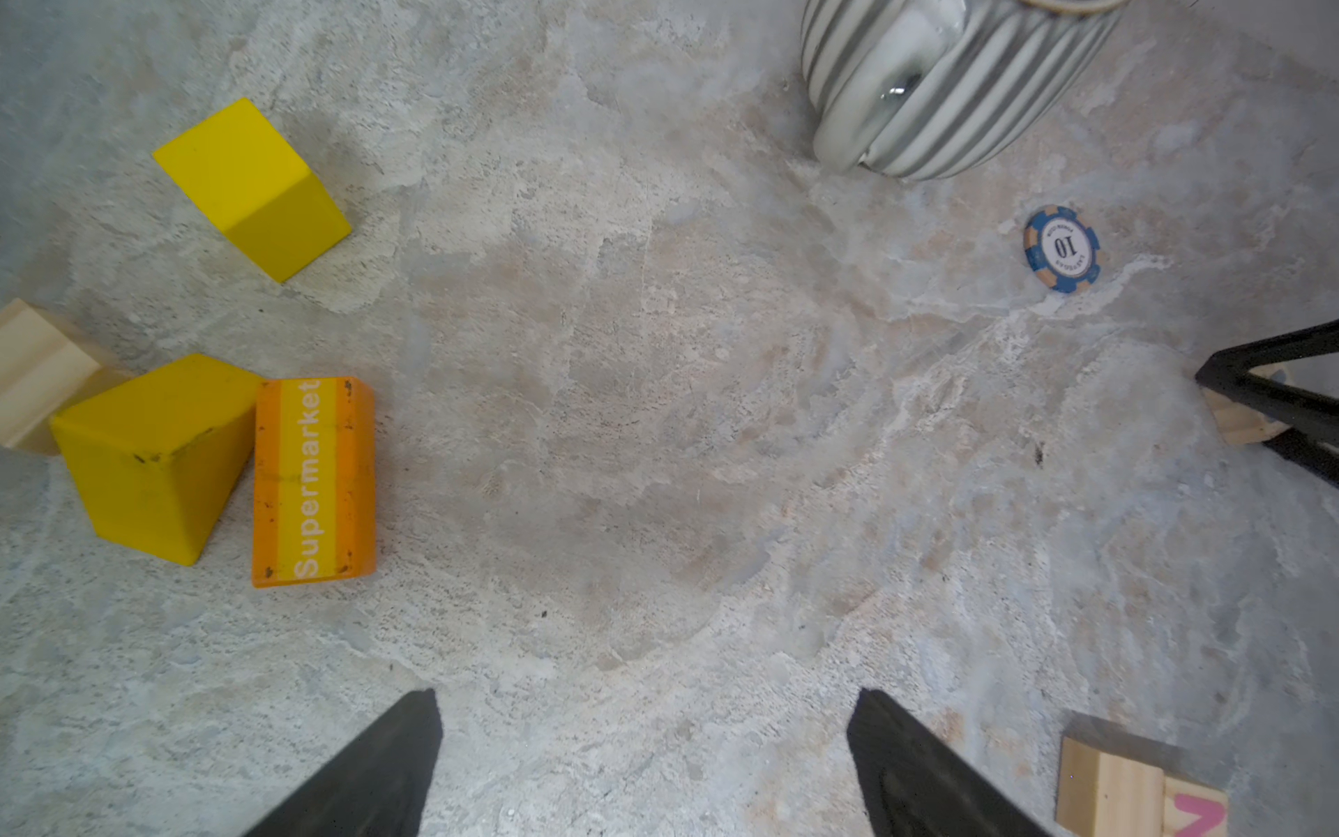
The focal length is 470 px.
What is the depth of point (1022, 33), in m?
0.142
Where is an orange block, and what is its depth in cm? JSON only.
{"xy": [312, 478], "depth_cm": 14.2}
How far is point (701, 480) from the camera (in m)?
0.178
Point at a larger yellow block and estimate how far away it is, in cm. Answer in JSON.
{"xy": [155, 457], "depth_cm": 12.4}
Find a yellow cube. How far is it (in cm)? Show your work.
Pixel: (249, 188)
Edge pixels: (215, 225), (296, 153)
Size in pixels = sqrt((296 - 215)**2 + (225 - 153)**2) = 108 px
True size ~ 3.0 cm
Depth = focal length * true size / size in pixels = 470 * 3.0 / 108 = 13.1 cm
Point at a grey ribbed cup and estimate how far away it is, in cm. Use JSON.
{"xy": [956, 86], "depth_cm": 15.0}
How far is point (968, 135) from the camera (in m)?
0.167
